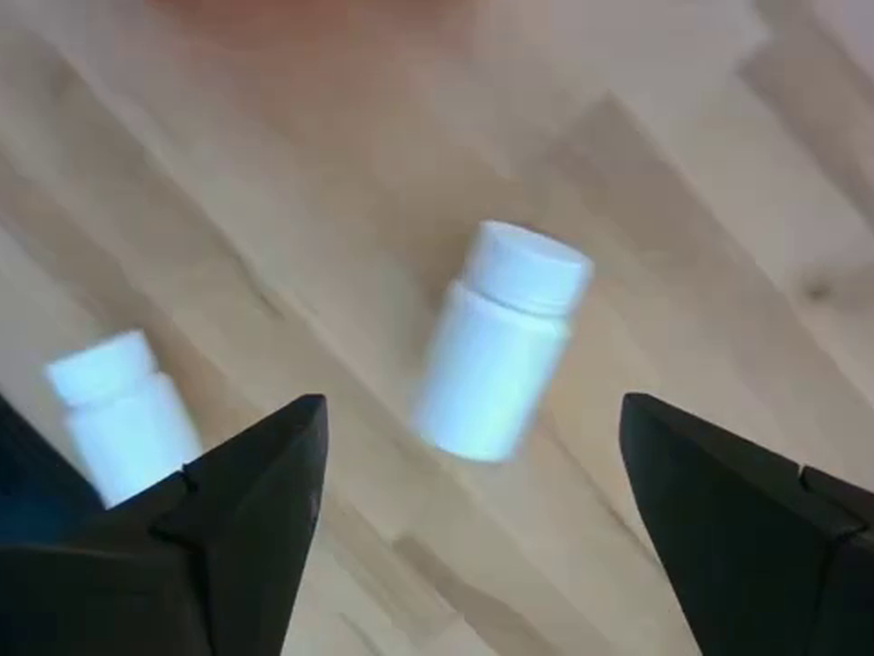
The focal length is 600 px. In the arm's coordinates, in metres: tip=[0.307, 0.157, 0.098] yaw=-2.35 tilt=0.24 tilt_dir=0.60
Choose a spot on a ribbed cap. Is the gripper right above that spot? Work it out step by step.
Ribbed cap: pixel (530, 272)
Going straight down, the gripper lands at: (524, 315)
Error right in the image ≈ 0.001 m
Error up in the image ≈ 0.013 m
Image right, in the arm's axes = (cos(yaw), sin(yaw)) = (cos(-2.35), sin(-2.35)) = (-0.703, -0.711)
Image up, in the arm's axes = (-sin(yaw), cos(yaw)) = (0.711, -0.703)
Move = error right · image right + error up · image up = 0.001 · (-0.703, -0.711) + 0.013 · (0.711, -0.703) = (0.009, -0.010) m
Goal = tip + move = (0.307, 0.157) + (0.009, -0.010) = (0.316, 0.147) m
Distance to move = √(0.009² + (-0.010)²) = 0.013 m
Lined up (within 0.02 m)? 0.013 < 0.02, so yes
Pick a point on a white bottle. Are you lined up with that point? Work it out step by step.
White bottle: pixel (501, 334)
Going straight down, the gripper lands at: (524, 315)
Error right in the image ≈ -0.007 m
Error up in the image ≈ -0.006 m
Image right, in the arm's axes = (cos(yaw), sin(yaw)) = (cos(-2.35), sin(-2.35)) = (-0.703, -0.711)
Image up, in the arm's axes = (-sin(yaw), cos(yaw)) = (0.711, -0.703)
Move = error right · image right + error up · image up = -0.007 · (-0.703, -0.711) + (-0.006) · (0.711, -0.703) = (0.001, 0.009) m
Goal = tip + move = (0.307, 0.157) + (0.001, 0.009) = (0.308, 0.166) m
Distance to move = √(0.001² + 0.009²) = 0.009 m
Lined up (within 0.02 m)? 0.009 < 0.02, so yes
